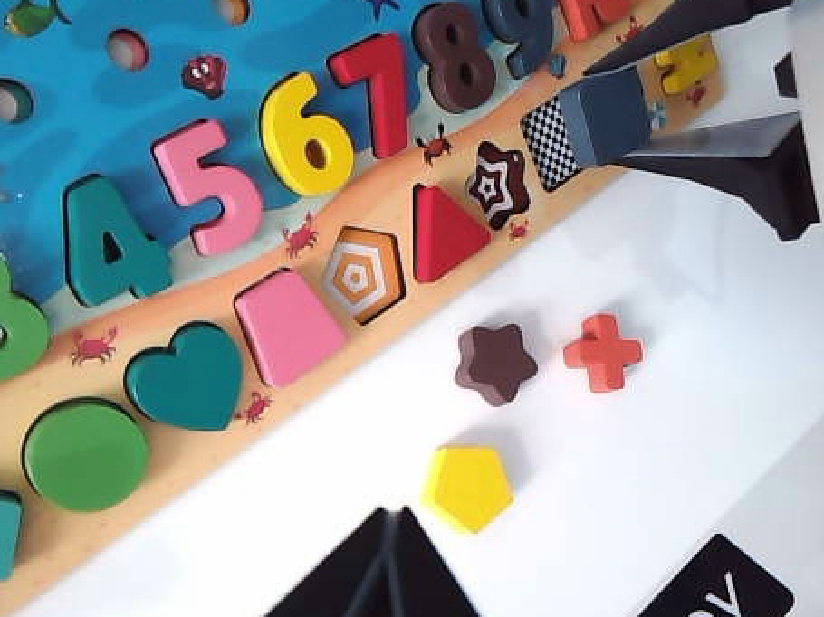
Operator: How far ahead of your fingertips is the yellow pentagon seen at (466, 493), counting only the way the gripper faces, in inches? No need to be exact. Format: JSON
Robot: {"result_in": 6}
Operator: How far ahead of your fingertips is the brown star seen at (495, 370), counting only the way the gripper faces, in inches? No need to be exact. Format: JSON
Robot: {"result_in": 8}
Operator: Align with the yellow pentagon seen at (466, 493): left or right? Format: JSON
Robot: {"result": "right"}
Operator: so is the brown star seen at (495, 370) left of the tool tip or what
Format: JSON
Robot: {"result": false}
